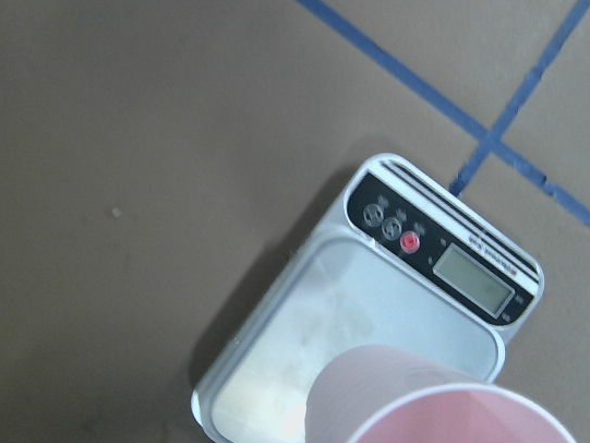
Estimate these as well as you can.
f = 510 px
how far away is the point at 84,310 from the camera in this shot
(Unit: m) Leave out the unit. 0.313
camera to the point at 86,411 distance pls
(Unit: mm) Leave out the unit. 320
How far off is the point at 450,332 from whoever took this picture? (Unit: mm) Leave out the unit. 314
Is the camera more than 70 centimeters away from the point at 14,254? no
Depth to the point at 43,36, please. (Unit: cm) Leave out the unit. 29.3
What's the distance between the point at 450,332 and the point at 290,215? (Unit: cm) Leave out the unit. 12.2
